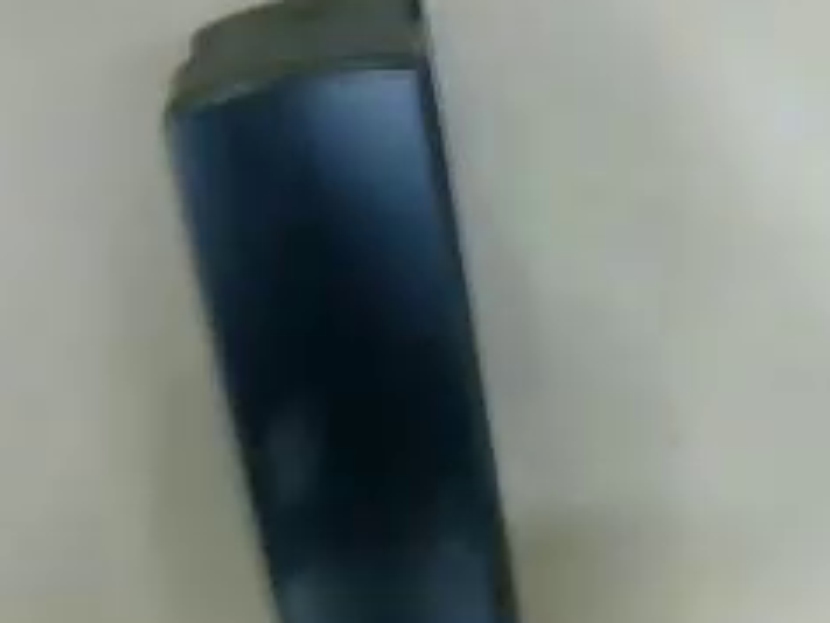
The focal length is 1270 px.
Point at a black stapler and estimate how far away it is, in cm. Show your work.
Pixel: (355, 435)
Edges: (238, 451), (483, 412)
Span in pixels = √((483 - 238)² + (451 - 412)²) = 248 px
Real span ≈ 2.7 cm
Depth = focal length · real span / span in pixels = 1270 · 2.7 / 248 = 13.8 cm
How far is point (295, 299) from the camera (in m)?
0.131
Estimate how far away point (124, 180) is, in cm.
18.4
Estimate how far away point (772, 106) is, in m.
0.178
